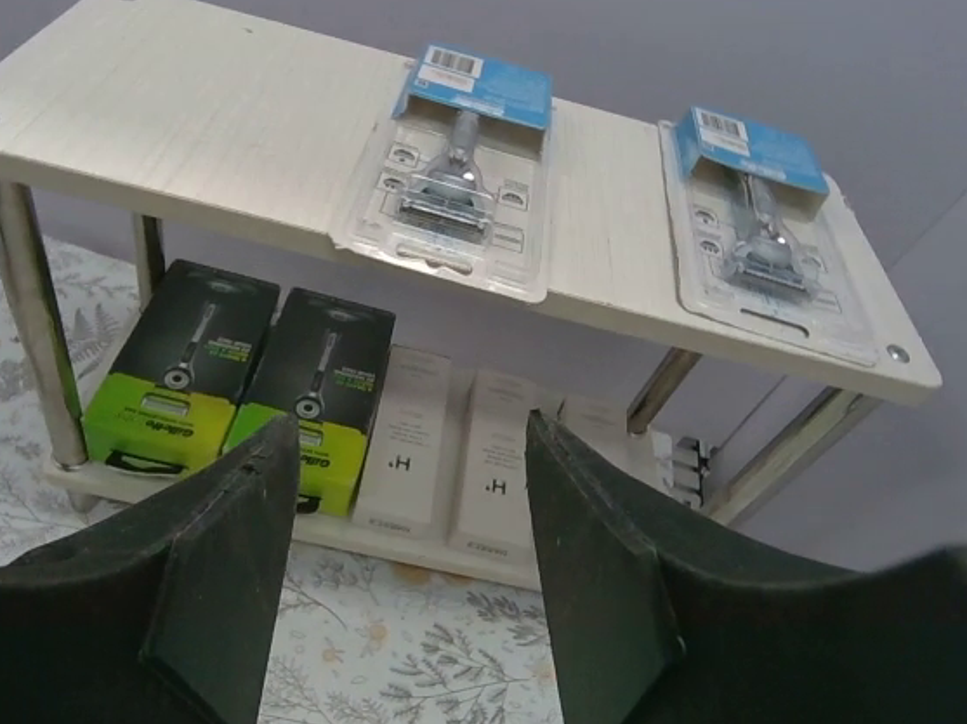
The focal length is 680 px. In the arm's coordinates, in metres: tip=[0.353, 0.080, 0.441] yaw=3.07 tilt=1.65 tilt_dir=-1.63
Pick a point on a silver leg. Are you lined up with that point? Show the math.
Silver leg: pixel (4, 200)
Going straight down, the gripper lands at: (358, 586)
Gap right in the picture ~ -0.184 m
Gap up in the picture ~ 0.193 m
Picture right, in the arm's axes = (cos(yaw), sin(yaw)) = (cos(3.07), sin(3.07)) = (-0.997, 0.072)
Picture up, in the arm's axes = (-sin(yaw), cos(yaw)) = (-0.072, -0.997)
Move = gap right * picture right + gap up * picture up = -0.184 * (-0.997, 0.072) + 0.193 * (-0.072, -0.997) = (0.170, -0.206) m
Target = tip + move = (0.353, 0.080) + (0.170, -0.206) = (0.523, -0.126) m
Distance to move = sqrt(0.170**2 + (-0.206)**2) = 0.267 m
Lined up (within 0.02 m)? 0.267 >= 0.02, so no
